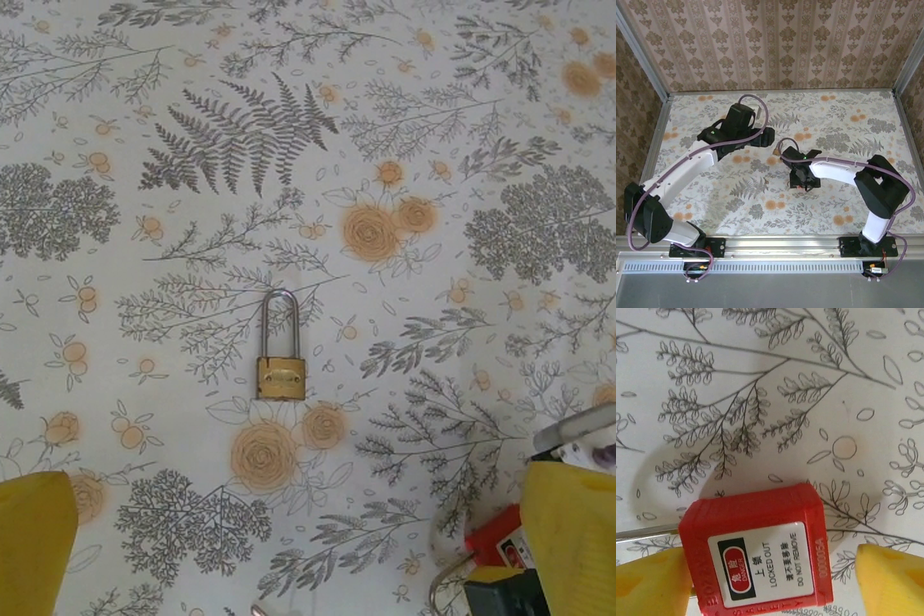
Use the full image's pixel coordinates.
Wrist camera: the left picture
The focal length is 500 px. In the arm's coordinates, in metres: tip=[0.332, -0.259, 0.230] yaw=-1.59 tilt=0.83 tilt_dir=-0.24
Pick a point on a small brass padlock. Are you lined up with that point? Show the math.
Small brass padlock: pixel (281, 377)
Where the gripper would land if lowered vertically: (209, 493)
Error right in the picture ~ 0.040 m
Error up in the picture ~ 0.066 m
Picture right, in the arm's axes = (cos(yaw), sin(yaw)) = (cos(-1.59), sin(-1.59)) = (-0.019, -1.000)
Picture up, in the arm's axes = (-sin(yaw), cos(yaw)) = (1.000, -0.019)
Move = error right * picture right + error up * picture up = 0.040 * (-0.019, -1.000) + 0.066 * (1.000, -0.019) = (0.065, -0.041) m
Target = tip + move = (0.332, -0.259) + (0.065, -0.041) = (0.397, -0.300) m
Distance to move = sqrt(0.065**2 + (-0.041)**2) = 0.077 m
Lined up (within 0.02 m)? 0.077 >= 0.02, so no
